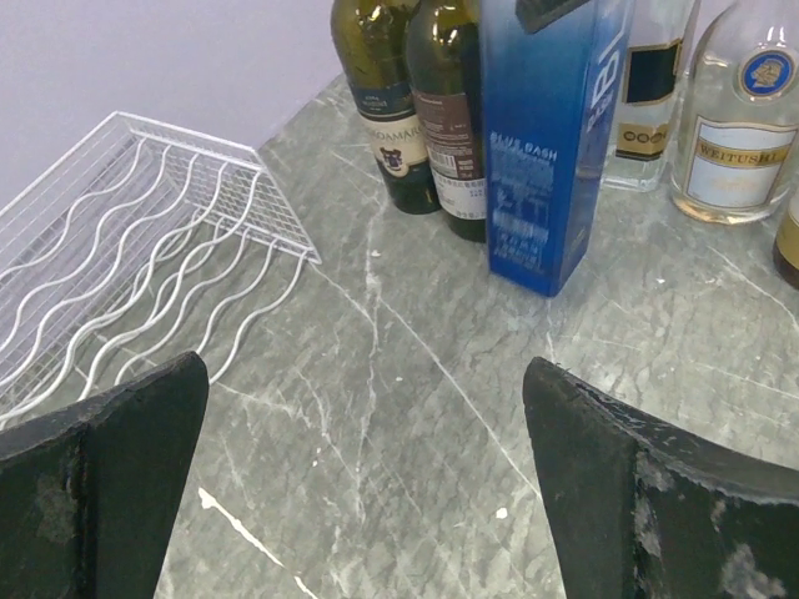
fingertips to the dark green wine bottle @ (370, 75) (inches) = 13
